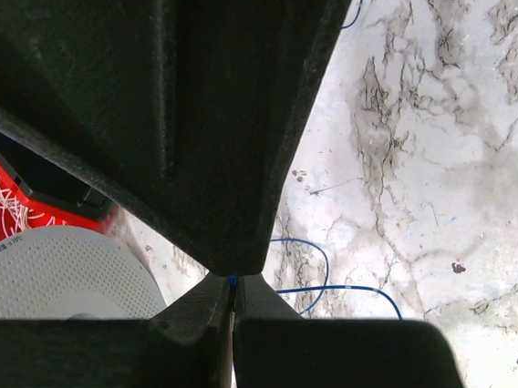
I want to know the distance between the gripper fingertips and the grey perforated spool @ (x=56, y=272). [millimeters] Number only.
189

